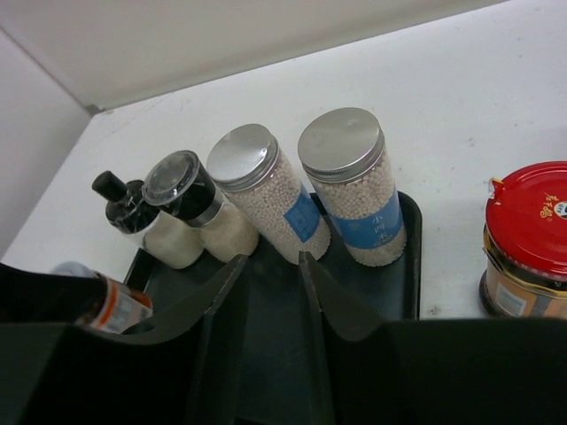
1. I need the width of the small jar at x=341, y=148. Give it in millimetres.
Approx. 53 millimetres
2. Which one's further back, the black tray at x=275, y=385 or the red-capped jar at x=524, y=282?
The black tray
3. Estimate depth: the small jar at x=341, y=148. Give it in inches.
Approx. 9.0 inches
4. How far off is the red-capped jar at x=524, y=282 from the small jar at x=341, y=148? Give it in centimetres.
Approx. 12.8 centimetres
